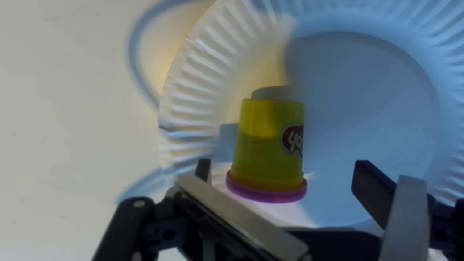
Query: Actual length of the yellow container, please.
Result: 0.054m.
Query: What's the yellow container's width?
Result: 0.038m.
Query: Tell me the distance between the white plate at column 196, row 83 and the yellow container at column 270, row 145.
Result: 0.064m.
